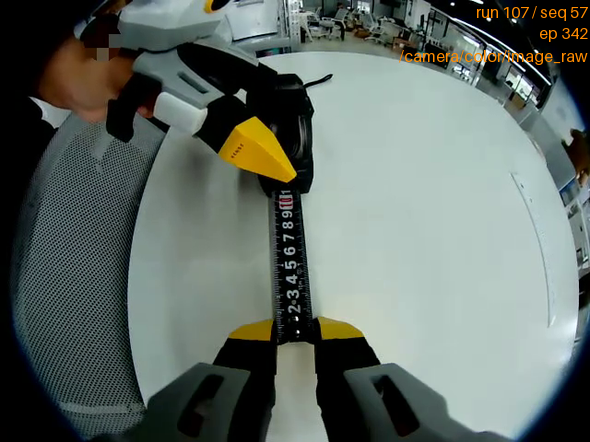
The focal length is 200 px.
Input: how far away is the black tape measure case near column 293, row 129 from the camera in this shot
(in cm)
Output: About 11.9 centimeters.
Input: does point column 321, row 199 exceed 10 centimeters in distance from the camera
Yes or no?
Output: Yes.
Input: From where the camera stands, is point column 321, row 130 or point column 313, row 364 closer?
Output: Point column 313, row 364.
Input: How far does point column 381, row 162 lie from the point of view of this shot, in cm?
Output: About 17.7 centimeters.
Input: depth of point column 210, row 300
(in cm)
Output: About 13.3 centimeters.
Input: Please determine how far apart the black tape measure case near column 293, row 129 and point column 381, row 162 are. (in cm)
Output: About 10.5 centimeters.
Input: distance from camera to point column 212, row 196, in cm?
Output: About 17.1 centimeters.
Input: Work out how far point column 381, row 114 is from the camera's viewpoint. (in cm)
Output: About 21.3 centimeters.
